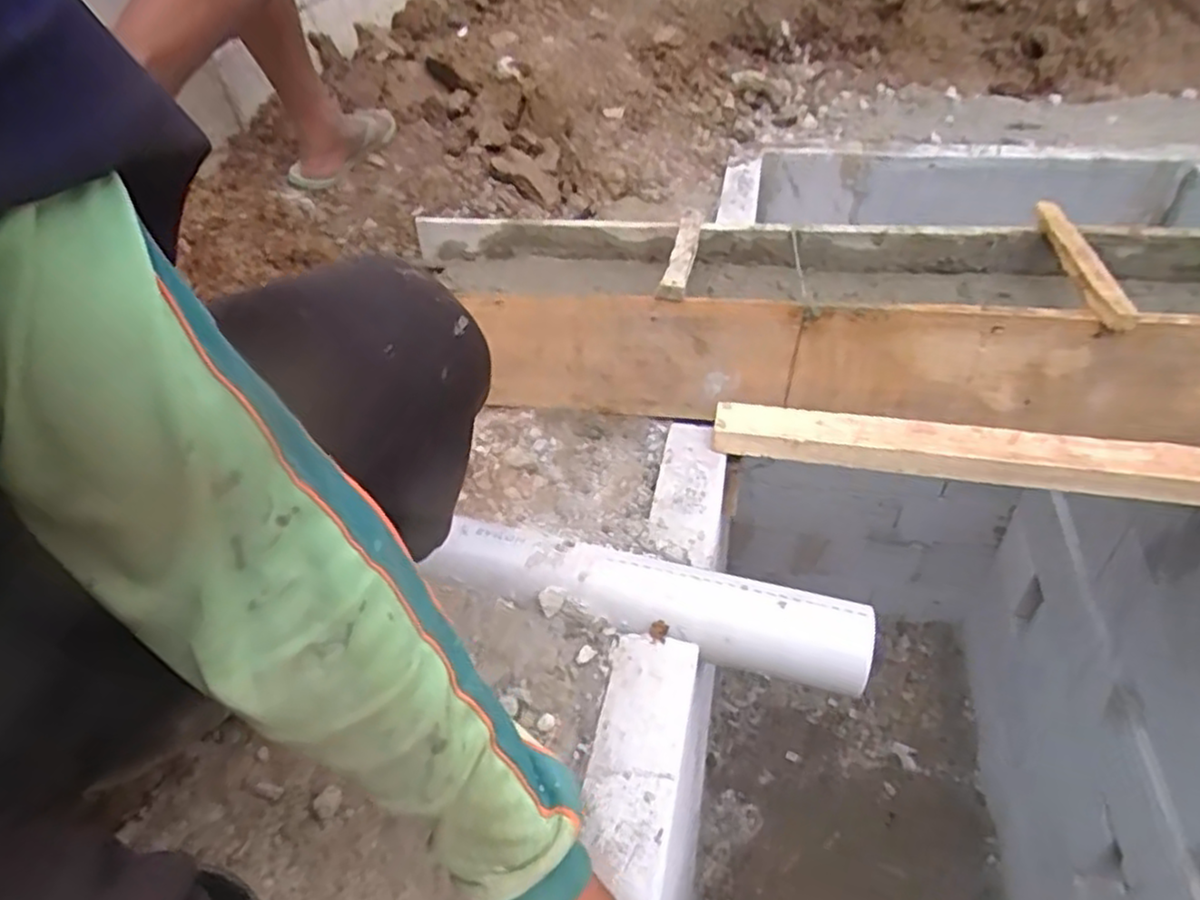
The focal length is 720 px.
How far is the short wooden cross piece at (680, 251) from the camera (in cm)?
92.1
